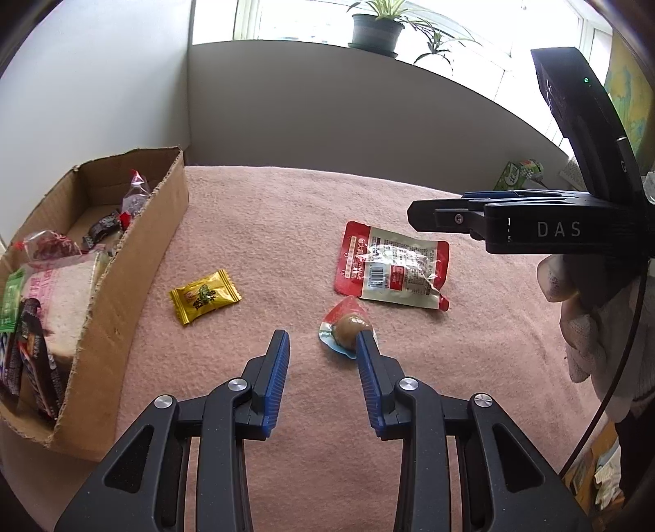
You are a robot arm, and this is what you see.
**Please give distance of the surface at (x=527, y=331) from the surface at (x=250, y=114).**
74.7 centimeters

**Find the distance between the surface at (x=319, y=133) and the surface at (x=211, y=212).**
54.0 centimeters

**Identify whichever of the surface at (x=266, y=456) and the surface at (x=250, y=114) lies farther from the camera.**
the surface at (x=250, y=114)

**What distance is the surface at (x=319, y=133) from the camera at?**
64.1 centimeters

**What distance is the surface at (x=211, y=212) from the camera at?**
22.8 centimeters

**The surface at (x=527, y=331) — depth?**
19.1 centimeters

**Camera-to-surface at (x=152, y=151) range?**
18.6 centimeters

